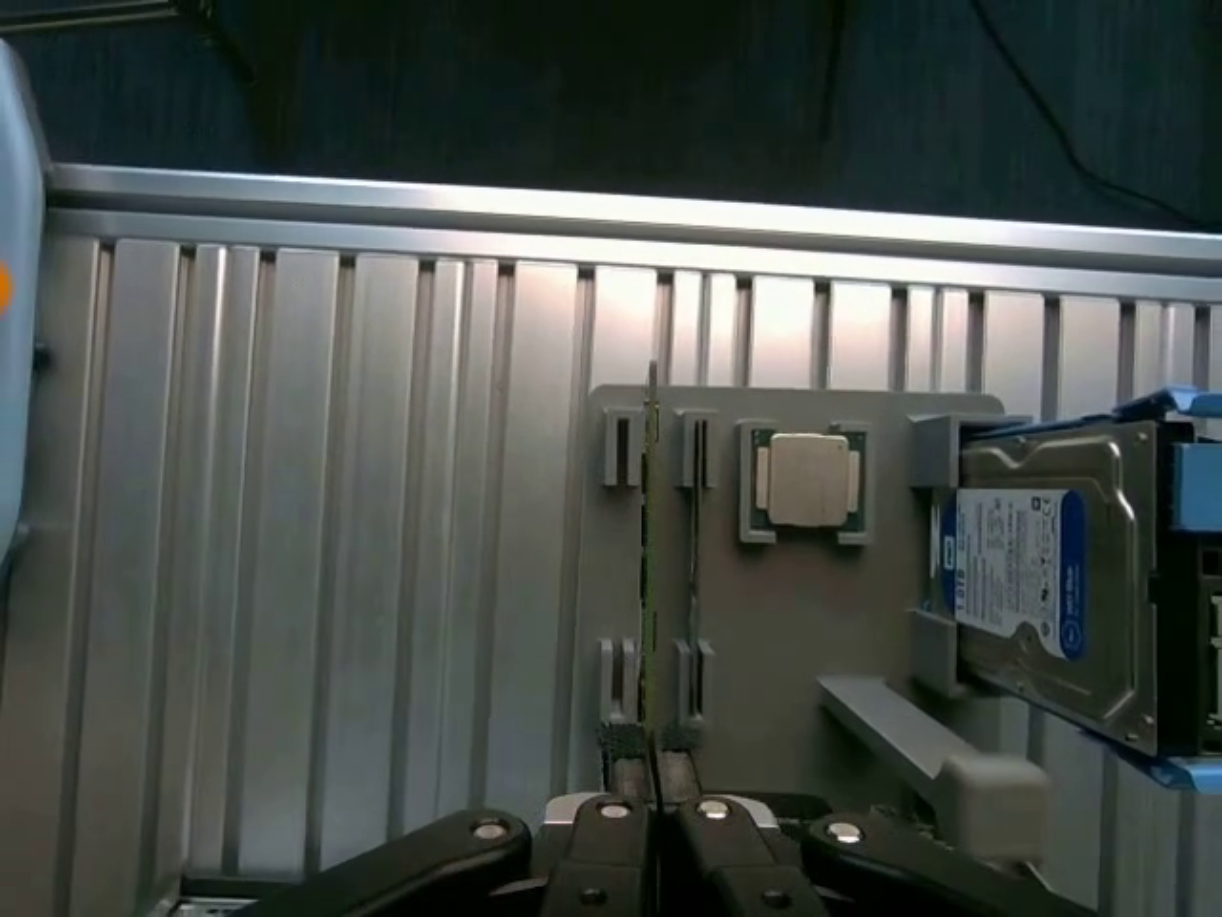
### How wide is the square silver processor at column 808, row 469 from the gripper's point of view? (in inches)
The square silver processor at column 808, row 469 measures 1.8 inches across.

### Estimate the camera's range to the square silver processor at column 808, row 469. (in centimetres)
The square silver processor at column 808, row 469 sits 35.5 centimetres from the camera.

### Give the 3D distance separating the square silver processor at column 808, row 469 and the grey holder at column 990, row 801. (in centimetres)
The distance from the square silver processor at column 808, row 469 to the grey holder at column 990, row 801 is 16.4 centimetres.

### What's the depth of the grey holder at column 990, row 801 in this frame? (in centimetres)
In camera coordinates, the grey holder at column 990, row 801 has a depth of 23.0 centimetres.

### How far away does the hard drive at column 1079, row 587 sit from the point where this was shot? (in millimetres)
Measured from the camera, the hard drive at column 1079, row 587 is 254 millimetres away.

